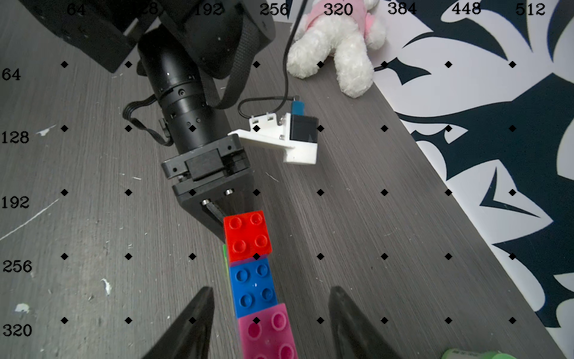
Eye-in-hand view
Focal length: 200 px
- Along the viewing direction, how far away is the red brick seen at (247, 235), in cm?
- about 15 centimeters
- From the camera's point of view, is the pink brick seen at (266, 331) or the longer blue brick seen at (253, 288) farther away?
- the longer blue brick
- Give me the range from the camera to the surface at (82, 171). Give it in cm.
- about 24 centimeters
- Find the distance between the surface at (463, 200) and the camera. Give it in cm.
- about 39 centimeters
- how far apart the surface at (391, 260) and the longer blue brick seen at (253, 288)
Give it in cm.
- about 22 centimeters
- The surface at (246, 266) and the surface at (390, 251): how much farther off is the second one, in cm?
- about 13 centimeters
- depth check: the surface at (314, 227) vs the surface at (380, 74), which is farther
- the surface at (380, 74)
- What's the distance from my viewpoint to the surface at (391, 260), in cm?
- about 28 centimeters
